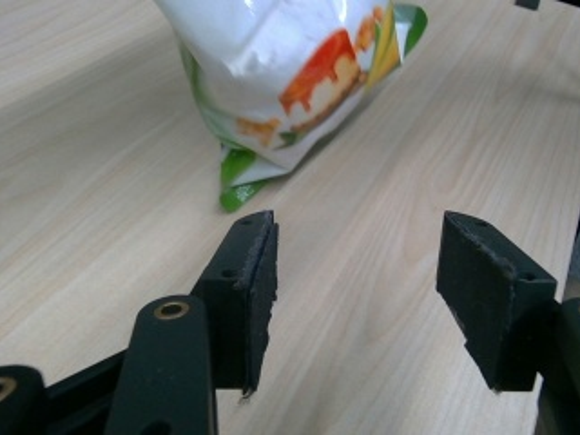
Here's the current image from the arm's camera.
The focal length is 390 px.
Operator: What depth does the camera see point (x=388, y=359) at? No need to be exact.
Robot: About 16 cm.
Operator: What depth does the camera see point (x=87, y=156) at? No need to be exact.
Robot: About 22 cm.
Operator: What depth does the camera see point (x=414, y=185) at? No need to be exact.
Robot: About 21 cm.
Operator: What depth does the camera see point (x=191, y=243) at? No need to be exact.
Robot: About 19 cm.
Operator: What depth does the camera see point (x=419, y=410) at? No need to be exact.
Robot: About 14 cm.
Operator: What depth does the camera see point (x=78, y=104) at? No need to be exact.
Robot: About 25 cm.
